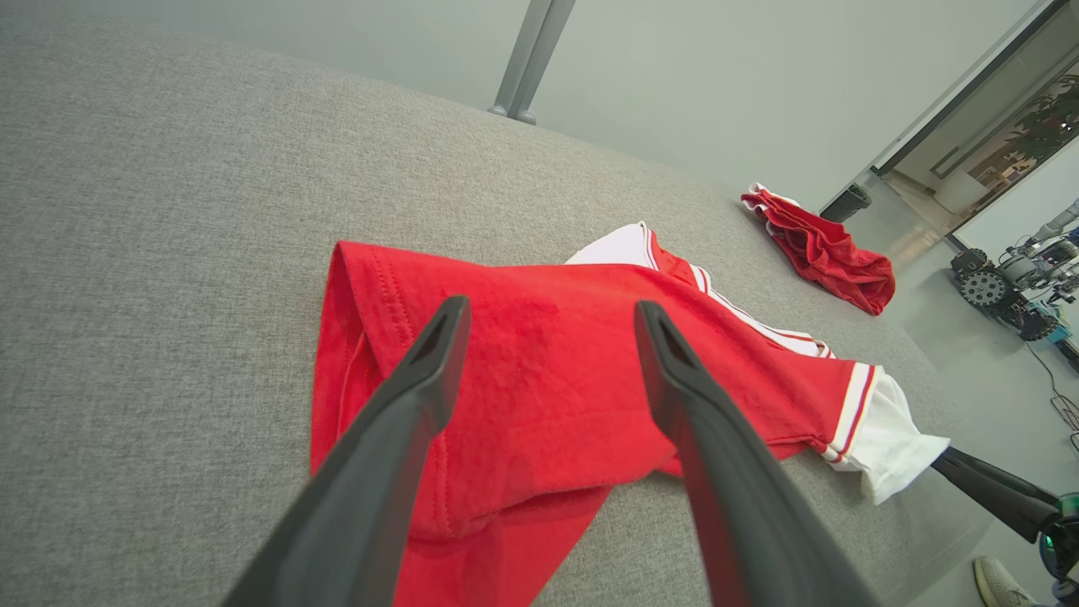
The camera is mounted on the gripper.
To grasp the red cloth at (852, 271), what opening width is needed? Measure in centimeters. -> 6.2
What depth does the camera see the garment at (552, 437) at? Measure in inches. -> 6.0
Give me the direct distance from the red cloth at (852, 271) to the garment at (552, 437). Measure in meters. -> 0.444
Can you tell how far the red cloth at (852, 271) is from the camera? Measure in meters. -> 0.435
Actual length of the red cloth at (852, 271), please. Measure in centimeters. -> 16.3
